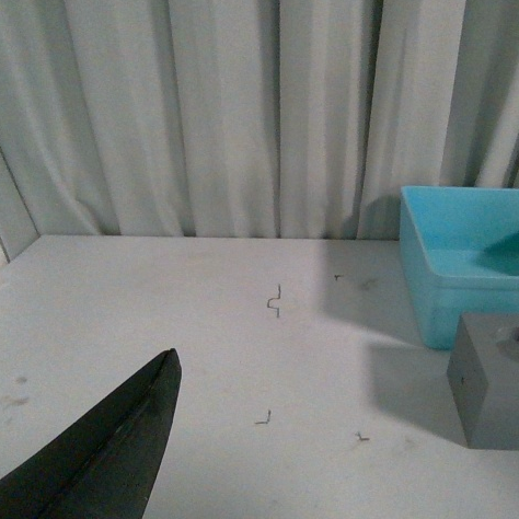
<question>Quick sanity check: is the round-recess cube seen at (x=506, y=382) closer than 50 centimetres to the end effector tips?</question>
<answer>Yes.</answer>
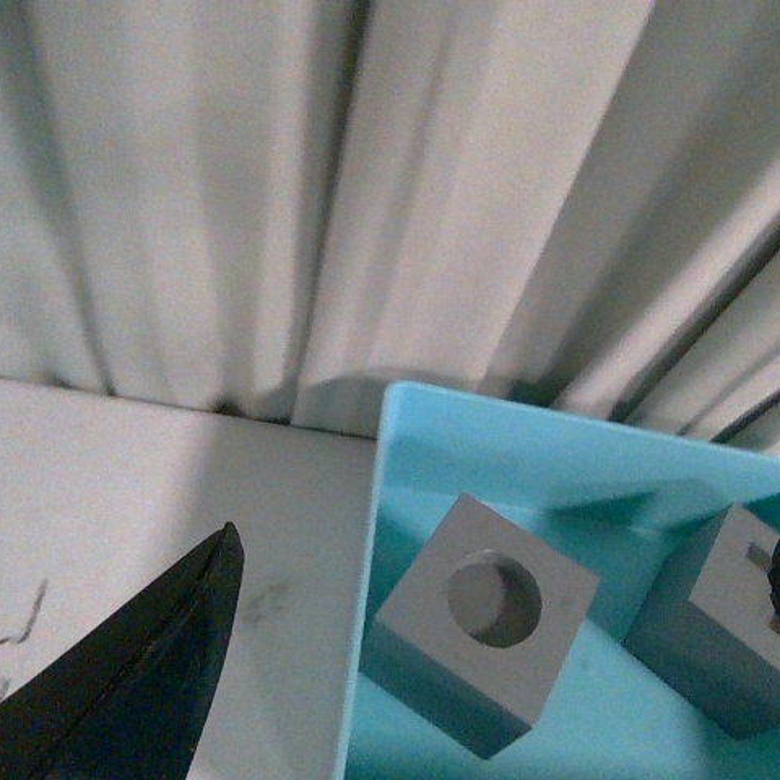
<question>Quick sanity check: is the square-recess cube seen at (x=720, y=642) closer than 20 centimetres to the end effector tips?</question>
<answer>No.</answer>
